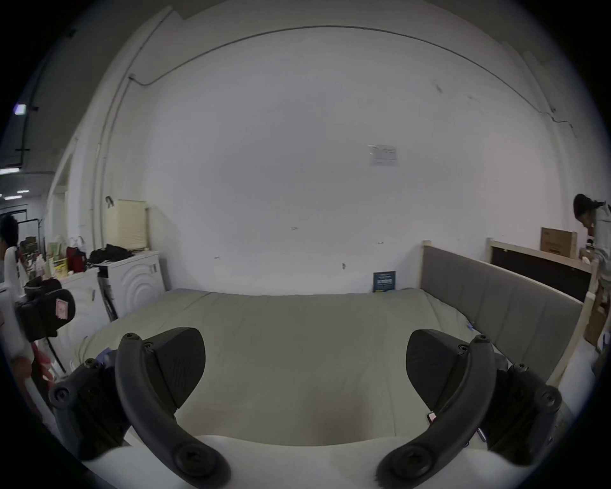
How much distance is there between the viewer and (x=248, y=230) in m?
1.277

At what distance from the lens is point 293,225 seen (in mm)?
1245

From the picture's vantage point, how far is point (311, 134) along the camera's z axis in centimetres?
115.4

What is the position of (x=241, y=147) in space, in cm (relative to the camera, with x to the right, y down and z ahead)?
(-48.9, -74.5, 120.3)

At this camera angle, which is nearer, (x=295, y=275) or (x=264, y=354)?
(x=264, y=354)

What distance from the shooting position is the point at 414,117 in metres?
1.046

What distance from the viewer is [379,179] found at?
3.796 feet

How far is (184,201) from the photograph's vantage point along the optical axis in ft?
4.261

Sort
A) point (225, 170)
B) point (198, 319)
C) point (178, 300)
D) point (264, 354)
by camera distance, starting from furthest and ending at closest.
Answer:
1. point (225, 170)
2. point (178, 300)
3. point (198, 319)
4. point (264, 354)

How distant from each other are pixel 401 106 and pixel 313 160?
2.952 ft

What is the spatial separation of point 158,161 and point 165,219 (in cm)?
61.2

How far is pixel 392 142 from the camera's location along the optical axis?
3.630 feet

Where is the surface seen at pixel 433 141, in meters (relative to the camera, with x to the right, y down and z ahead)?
(1.031, -0.830, 1.057)

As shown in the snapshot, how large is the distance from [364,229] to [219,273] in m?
1.162

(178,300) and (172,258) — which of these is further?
(172,258)

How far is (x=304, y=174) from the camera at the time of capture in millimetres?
1196

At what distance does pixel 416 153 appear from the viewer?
109.5cm

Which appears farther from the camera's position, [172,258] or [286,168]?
[172,258]

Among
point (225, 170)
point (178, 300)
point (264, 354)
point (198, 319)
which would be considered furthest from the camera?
point (225, 170)

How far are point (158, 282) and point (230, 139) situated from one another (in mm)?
1361

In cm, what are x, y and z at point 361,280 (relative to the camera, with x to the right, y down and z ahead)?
(40.9, 26.2, 125.6)

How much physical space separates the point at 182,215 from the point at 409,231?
5.979 feet

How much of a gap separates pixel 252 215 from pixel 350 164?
787 mm
